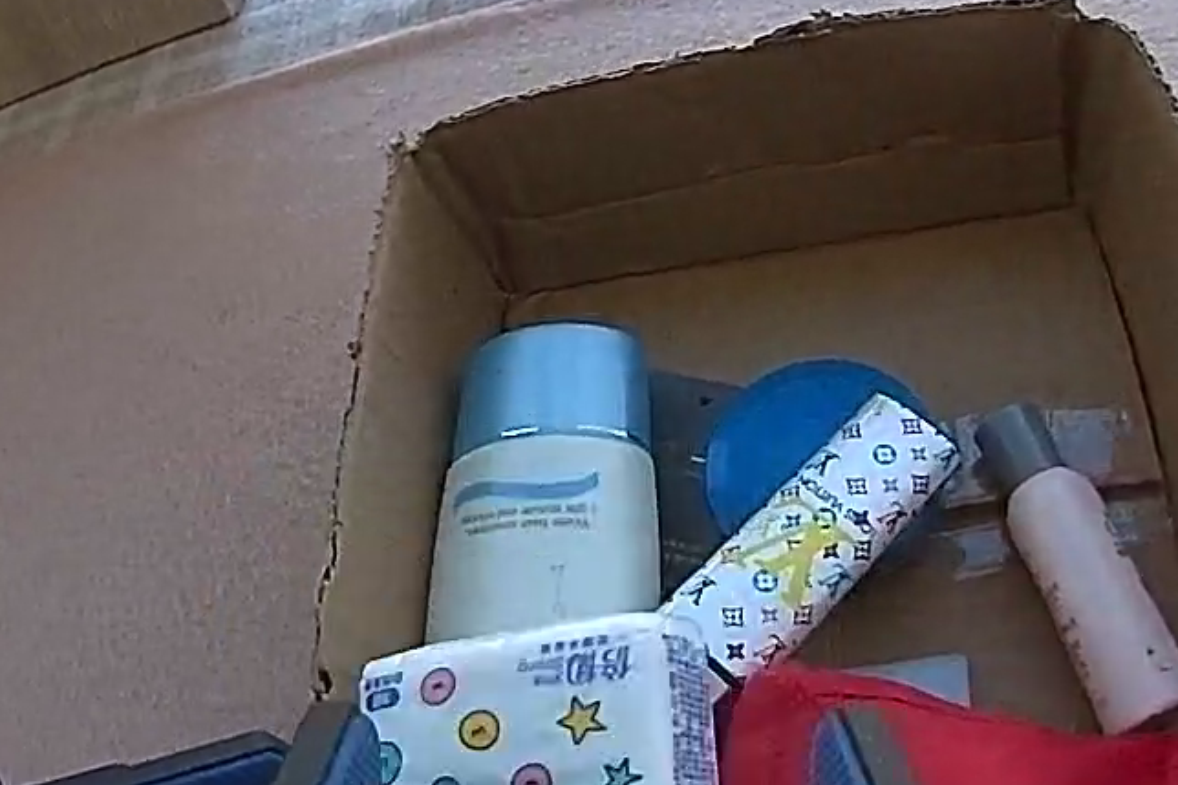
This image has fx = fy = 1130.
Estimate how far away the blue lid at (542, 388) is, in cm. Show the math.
True size ≈ 4.0 cm
Opposite edges: (461, 393), (646, 382)
Size in the image = √((646 − 461)² + (393 − 382)²) = 185 px
Depth = focal length × true size / size in the image = 1130 × 4.0 / 185 = 24.4 cm
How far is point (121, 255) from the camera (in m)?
0.374
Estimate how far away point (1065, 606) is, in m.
0.198
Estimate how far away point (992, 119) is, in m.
0.244
